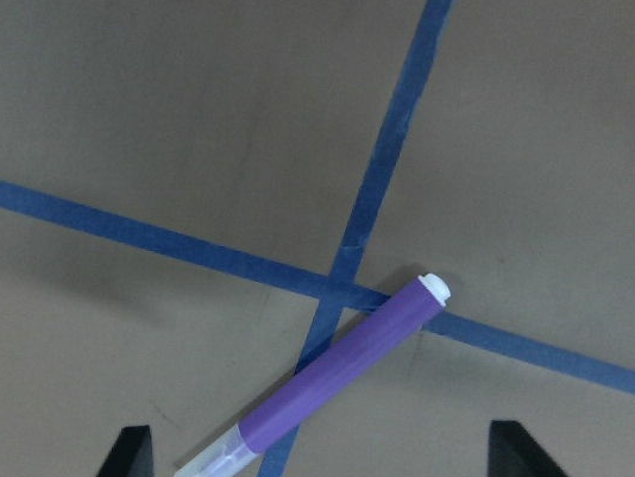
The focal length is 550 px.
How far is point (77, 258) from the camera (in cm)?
20.4
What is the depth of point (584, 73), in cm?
19.7
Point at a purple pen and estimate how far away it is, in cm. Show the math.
Position in the image: (420, 300)
Edge pixels: (299, 374), (322, 404)
Size in the image = √((322 − 299)² + (404 − 374)²) = 38 px
Actual size ≈ 1.5 cm
Distance = focal length × actual size ÷ size in the image = 550 × 1.5 ÷ 38 = 21.7 cm
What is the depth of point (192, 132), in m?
0.20
